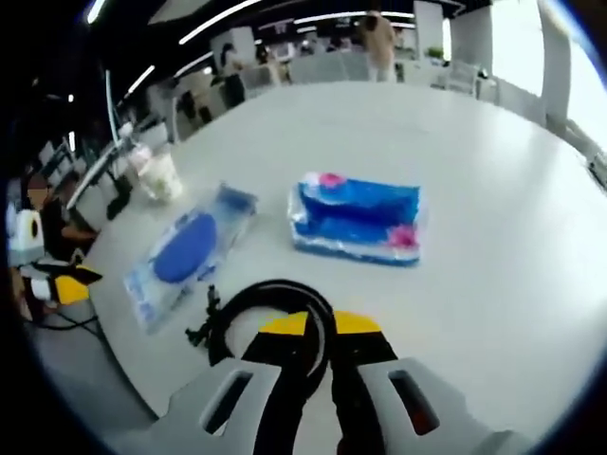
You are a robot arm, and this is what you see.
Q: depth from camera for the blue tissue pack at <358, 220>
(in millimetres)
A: 197
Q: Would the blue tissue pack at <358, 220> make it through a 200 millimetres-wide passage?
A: Yes.
